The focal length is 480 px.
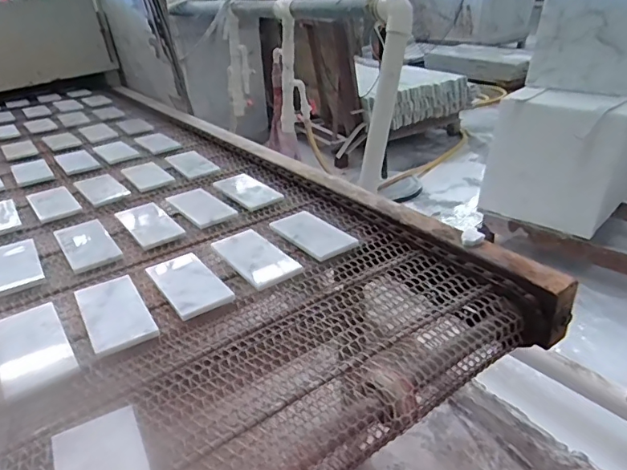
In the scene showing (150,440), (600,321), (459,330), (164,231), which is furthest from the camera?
(600,321)

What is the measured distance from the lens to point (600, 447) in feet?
4.154

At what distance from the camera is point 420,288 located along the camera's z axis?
0.670 meters

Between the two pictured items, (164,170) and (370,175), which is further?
(370,175)

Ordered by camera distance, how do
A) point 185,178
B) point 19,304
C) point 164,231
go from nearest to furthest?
point 19,304
point 164,231
point 185,178

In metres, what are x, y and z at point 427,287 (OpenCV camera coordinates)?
(0.157, 0.073, 0.670)

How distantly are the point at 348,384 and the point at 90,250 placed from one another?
48.2cm

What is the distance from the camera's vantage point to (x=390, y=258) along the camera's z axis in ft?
2.398

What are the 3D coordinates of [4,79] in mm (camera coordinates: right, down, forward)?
(-1070, -541, 1677)

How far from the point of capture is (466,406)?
131.5cm

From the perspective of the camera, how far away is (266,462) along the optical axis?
45.3cm

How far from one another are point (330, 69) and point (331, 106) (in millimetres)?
283

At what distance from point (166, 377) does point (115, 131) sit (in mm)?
989

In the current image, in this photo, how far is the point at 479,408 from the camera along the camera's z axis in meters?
1.286

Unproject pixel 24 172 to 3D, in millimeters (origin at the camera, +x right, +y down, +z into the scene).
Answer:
(-651, -140, 1091)

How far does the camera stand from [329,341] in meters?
0.579

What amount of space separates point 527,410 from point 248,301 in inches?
43.92

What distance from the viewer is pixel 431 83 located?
2.674 m

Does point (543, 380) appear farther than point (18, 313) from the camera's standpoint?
Yes

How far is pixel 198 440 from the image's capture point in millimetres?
465

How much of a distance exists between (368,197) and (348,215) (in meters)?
0.076

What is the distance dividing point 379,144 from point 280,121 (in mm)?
653

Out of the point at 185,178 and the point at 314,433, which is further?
the point at 185,178
